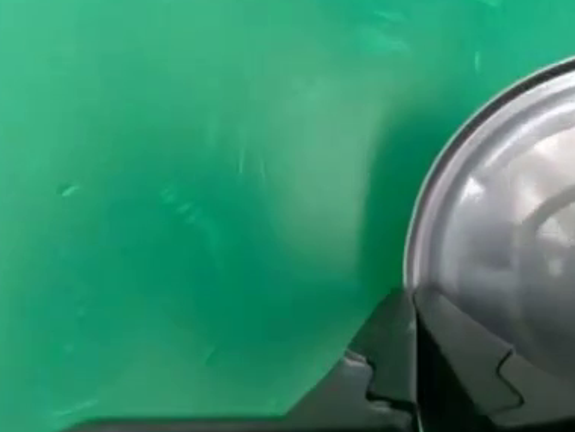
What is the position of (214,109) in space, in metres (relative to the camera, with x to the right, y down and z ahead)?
(-0.016, -0.024, 0.119)

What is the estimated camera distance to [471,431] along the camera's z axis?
0.061 m

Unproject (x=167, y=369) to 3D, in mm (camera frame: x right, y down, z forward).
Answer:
(-28, 36, 121)

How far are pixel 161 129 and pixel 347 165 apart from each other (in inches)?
1.74

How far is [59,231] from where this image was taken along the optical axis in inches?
4.58

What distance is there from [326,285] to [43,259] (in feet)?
0.209

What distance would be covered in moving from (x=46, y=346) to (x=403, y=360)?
8.5cm

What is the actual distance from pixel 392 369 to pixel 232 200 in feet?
0.214

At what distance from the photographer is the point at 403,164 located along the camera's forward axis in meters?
0.125

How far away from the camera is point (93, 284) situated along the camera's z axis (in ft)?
0.386

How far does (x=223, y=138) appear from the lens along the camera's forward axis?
4.70 inches

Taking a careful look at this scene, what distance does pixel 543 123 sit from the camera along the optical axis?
0.355 ft

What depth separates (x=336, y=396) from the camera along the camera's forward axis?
61 mm

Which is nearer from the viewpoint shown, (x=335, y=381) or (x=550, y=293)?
(x=335, y=381)

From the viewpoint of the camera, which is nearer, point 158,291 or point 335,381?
point 335,381

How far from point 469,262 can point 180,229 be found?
6.9 centimetres

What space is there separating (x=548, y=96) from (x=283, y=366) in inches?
3.57

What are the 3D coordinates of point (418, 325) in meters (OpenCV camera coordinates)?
(0.023, 0.019, 0.083)

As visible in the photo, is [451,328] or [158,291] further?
[158,291]

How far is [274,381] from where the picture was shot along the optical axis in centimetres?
12.4

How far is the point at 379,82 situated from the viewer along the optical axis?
0.404ft
